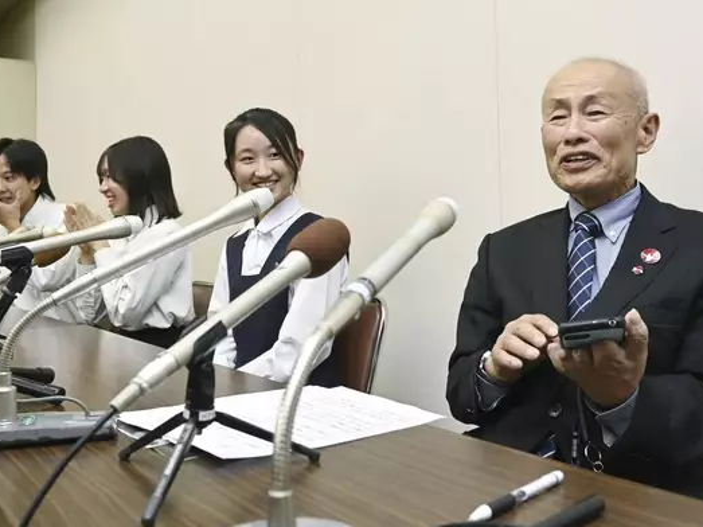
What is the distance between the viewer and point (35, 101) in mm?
5310

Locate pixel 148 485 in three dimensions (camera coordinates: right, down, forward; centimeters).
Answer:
(-21, 23, 83)

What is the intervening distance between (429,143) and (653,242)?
1.01 metres

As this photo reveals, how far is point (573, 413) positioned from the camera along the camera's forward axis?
1.16 m

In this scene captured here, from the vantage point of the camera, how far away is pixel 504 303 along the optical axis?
1.31 metres

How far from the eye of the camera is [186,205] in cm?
340

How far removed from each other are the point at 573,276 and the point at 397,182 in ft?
3.44

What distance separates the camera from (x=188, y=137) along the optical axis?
11.0 ft

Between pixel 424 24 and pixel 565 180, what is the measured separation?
1.00 metres

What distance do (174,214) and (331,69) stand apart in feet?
2.17

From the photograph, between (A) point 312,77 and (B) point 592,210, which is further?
(A) point 312,77

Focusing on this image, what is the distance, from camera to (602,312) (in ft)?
3.83

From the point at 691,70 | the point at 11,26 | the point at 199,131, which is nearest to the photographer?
the point at 691,70

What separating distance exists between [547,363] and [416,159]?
3.56 ft

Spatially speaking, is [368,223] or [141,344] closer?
[141,344]

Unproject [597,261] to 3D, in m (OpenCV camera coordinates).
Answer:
(0.39, 0.00, 1.28)

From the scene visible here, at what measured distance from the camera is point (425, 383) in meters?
2.23

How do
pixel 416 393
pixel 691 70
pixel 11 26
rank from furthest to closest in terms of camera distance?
pixel 11 26 → pixel 416 393 → pixel 691 70

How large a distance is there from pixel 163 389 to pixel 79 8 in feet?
12.3

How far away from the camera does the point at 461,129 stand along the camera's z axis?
2.05 metres

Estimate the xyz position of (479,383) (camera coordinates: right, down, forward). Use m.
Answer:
(0.19, 0.18, 1.22)

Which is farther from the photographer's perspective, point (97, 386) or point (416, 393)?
point (416, 393)

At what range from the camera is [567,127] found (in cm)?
129
